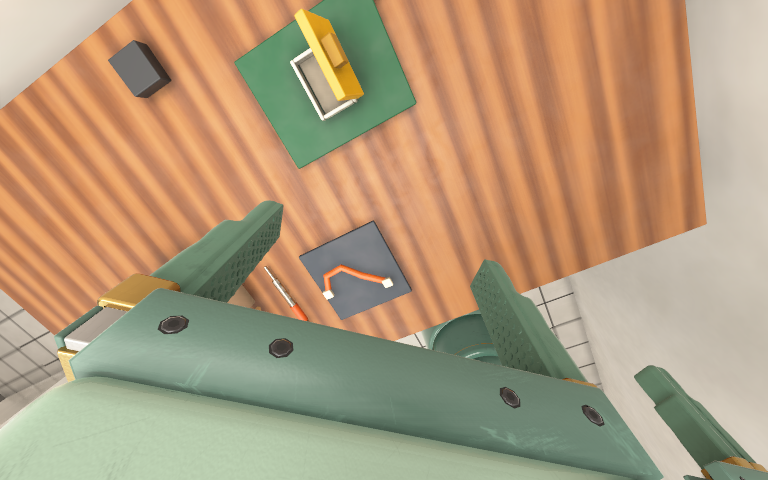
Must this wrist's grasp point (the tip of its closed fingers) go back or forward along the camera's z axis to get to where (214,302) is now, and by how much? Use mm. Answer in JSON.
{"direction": "back", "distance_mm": 92}

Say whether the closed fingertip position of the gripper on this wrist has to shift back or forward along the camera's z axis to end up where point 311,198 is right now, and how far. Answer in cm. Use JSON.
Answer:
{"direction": "forward", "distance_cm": 29.9}

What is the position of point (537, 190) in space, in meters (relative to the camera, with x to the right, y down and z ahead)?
(0.240, -0.077, 0.433)

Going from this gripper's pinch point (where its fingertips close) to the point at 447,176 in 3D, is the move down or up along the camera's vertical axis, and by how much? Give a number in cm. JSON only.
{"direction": "up", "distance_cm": 10.3}

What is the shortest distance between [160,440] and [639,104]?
1.836 ft

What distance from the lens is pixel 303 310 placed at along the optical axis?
1.758ft

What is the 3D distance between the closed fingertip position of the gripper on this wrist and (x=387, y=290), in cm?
36.1

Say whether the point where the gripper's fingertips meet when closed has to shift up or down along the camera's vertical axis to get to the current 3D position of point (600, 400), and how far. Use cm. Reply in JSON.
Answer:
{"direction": "down", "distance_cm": 3.5}

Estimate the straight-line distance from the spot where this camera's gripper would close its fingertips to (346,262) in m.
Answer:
0.340

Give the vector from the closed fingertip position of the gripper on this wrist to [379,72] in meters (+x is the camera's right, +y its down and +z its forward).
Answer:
(-0.006, -0.230, 0.221)

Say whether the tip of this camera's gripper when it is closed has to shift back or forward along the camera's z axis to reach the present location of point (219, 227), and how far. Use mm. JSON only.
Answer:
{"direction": "back", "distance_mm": 45}

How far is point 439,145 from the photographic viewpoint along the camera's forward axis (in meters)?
0.413

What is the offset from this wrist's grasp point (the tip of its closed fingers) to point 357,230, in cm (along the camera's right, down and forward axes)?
(-4.4, -2.0, 30.8)

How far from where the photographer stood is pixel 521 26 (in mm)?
356

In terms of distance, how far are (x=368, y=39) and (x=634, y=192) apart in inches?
17.85

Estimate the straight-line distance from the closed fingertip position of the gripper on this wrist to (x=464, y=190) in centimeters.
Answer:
32.3

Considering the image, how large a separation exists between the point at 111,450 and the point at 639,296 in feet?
4.046

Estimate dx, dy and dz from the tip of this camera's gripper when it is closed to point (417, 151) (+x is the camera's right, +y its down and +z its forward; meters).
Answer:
(0.051, -0.138, 0.265)

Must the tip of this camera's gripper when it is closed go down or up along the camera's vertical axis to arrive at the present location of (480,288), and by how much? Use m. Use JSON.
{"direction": "down", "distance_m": 0.022}

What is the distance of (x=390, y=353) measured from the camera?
0.062m
